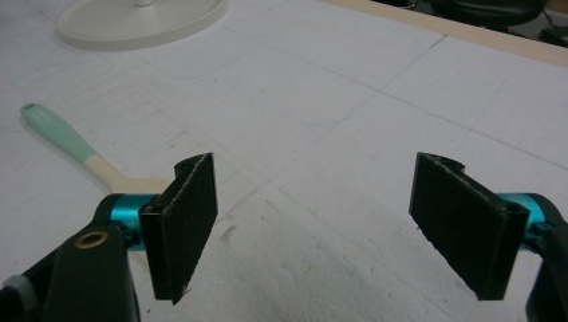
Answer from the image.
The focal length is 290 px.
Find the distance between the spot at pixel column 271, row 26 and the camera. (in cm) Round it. 33 cm
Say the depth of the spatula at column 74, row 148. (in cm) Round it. 20 cm
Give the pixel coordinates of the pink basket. This photo doesn't show any pink basket.
